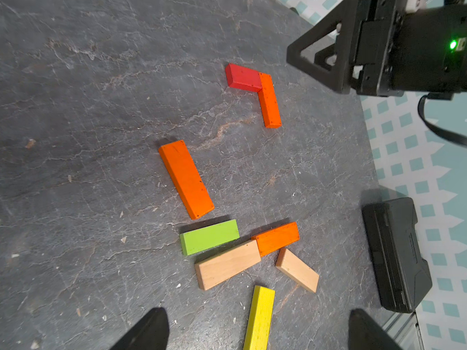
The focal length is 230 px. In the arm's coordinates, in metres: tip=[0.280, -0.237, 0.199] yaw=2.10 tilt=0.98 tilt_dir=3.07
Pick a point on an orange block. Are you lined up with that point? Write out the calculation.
Orange block: at (179, 163)
Spot straight below the gripper: (140, 288)
Gap right in the image: about 0.023 m
Gap up in the image: about 0.129 m
Image right, in the arm's axes = (cos(yaw), sin(yaw)) = (cos(2.10), sin(2.10)) = (-0.505, 0.863)
Image up, in the arm's axes = (-sin(yaw), cos(yaw)) = (-0.863, -0.505)
Move = gap right * image right + gap up * image up = 0.023 * (-0.505, 0.863) + 0.129 * (-0.863, -0.505) = (-0.123, -0.045) m
Target = tip + move = (0.280, -0.237) + (-0.123, -0.045) = (0.157, -0.282) m
Distance to move = sqrt((-0.123)^2 + (-0.045)^2) = 0.131 m
Lined up (within 0.02 m)? 0.131 >= 0.02, so no
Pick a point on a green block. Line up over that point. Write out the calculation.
Green block: at (202, 239)
Spot straight below the gripper: (140, 288)
Gap right in the image: about 0.060 m
Gap up in the image: about 0.049 m
Image right, in the arm's axes = (cos(yaw), sin(yaw)) = (cos(2.10), sin(2.10)) = (-0.505, 0.863)
Image up, in the arm's axes = (-sin(yaw), cos(yaw)) = (-0.863, -0.505)
Move = gap right * image right + gap up * image up = 0.060 * (-0.505, 0.863) + 0.049 * (-0.863, -0.505) = (-0.073, 0.027) m
Target = tip + move = (0.280, -0.237) + (-0.073, 0.027) = (0.207, -0.210) m
Distance to move = sqrt((-0.073)^2 + 0.027^2) = 0.078 m
Lined up before moving (within 0.02 m)? 0.078 >= 0.02, so no
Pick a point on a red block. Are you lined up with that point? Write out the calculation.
Red block: at (243, 77)
Spot straight below the gripper: (140, 288)
Gap right in the image: about 0.110 m
Gap up in the image: about 0.290 m
Image right, in the arm's axes = (cos(yaw), sin(yaw)) = (cos(2.10), sin(2.10)) = (-0.505, 0.863)
Image up, in the arm's axes = (-sin(yaw), cos(yaw)) = (-0.863, -0.505)
Move = gap right * image right + gap up * image up = 0.110 * (-0.505, 0.863) + 0.290 * (-0.863, -0.505) = (-0.306, -0.052) m
Target = tip + move = (0.280, -0.237) + (-0.306, -0.052) = (-0.026, -0.289) m
Distance to move = sqrt((-0.306)^2 + (-0.052)^2) = 0.310 m
Lined up (within 0.02 m)? 0.310 >= 0.02, so no
